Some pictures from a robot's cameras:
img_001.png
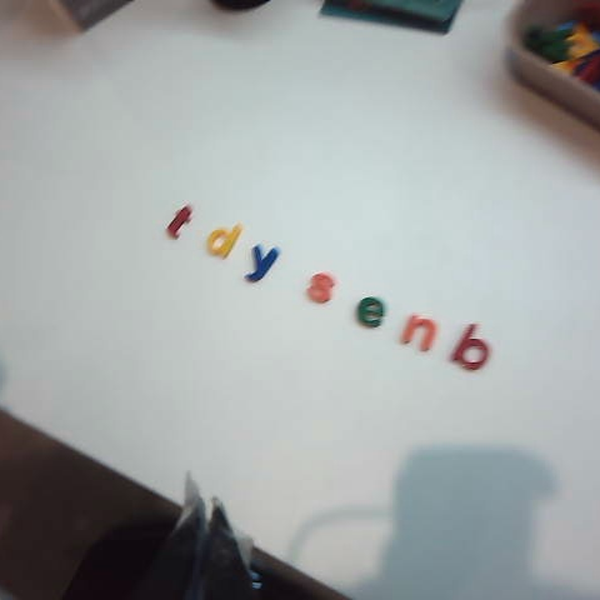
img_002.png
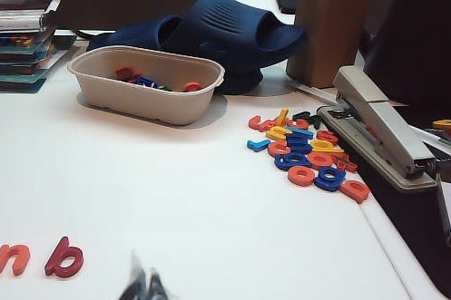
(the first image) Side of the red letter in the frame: right.
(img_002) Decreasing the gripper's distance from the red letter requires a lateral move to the left.
